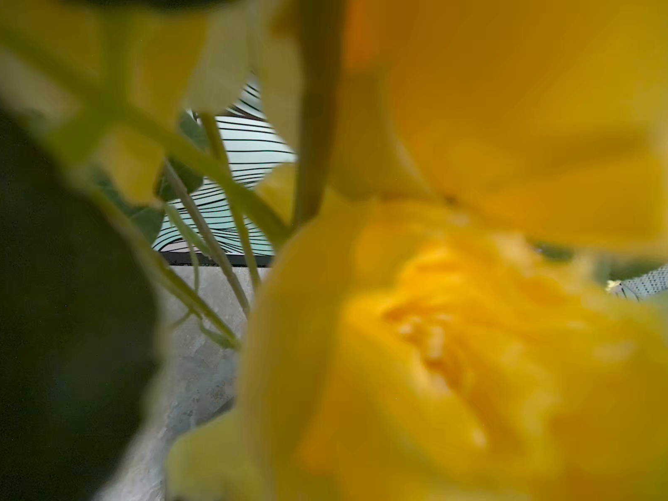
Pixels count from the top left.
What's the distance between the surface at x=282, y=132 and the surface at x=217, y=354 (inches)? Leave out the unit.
14.5
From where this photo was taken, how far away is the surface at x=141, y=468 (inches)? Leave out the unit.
10.0
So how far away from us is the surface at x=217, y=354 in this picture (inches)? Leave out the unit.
14.3
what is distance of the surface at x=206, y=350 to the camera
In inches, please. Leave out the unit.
14.0
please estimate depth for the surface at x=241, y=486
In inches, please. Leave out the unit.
2.5
